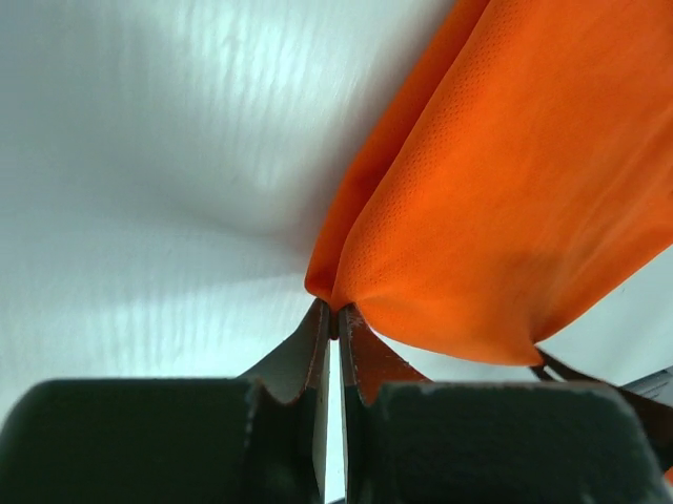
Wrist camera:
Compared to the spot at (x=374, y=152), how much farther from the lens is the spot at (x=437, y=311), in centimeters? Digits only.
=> 5.5
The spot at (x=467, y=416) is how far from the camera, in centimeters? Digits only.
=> 3.2
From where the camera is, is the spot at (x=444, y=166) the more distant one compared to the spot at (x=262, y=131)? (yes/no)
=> Yes.
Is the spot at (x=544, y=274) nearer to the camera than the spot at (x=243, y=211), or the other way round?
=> spot at (x=243, y=211)
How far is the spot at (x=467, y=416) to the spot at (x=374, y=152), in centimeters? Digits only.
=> 11.9
